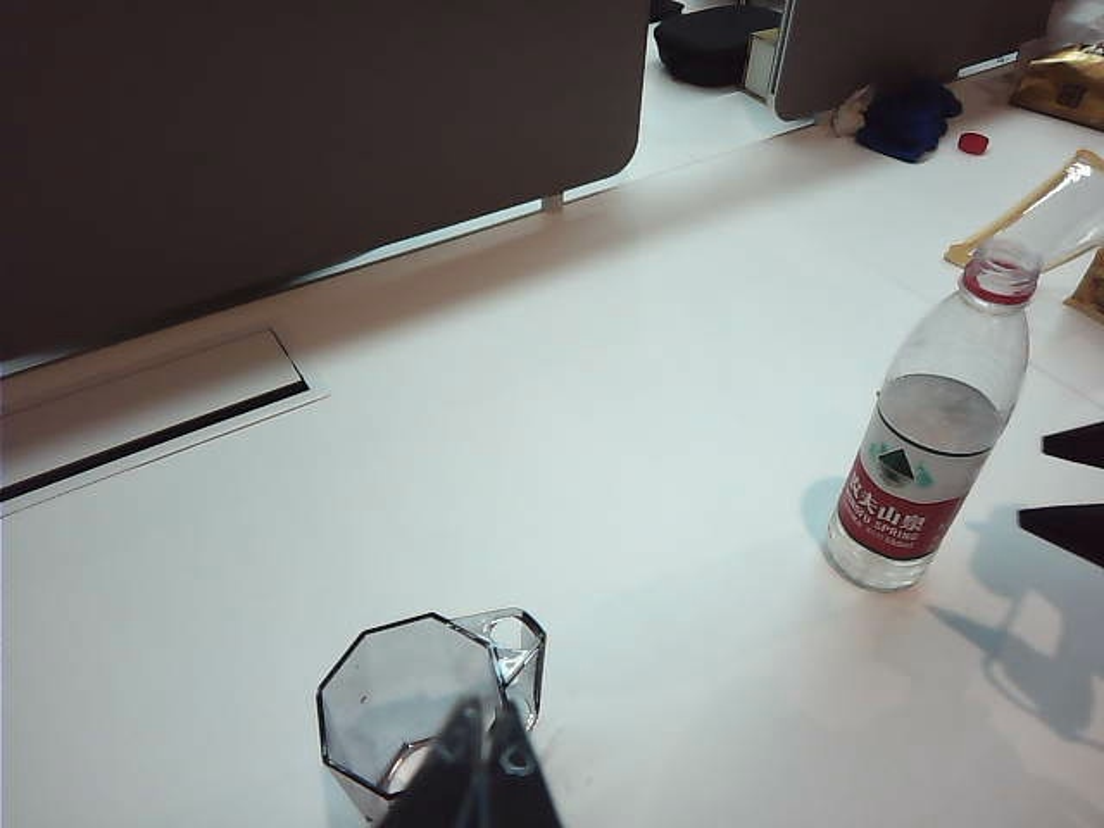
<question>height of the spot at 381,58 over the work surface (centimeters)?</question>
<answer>about 19.3 cm</answer>
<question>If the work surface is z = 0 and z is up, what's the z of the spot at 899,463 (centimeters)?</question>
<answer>about 11.3 cm</answer>
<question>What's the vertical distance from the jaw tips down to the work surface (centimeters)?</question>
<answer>about 32.7 cm</answer>
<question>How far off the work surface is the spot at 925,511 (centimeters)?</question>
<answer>about 8.5 cm</answer>
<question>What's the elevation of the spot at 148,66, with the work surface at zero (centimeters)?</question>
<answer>about 21.8 cm</answer>
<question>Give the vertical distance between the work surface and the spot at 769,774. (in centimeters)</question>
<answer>about 0.0 cm</answer>
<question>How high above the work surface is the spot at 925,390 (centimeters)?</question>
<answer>about 16.0 cm</answer>
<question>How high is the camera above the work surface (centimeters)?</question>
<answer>about 42.0 cm</answer>
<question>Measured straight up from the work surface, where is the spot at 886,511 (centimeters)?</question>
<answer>about 7.7 cm</answer>
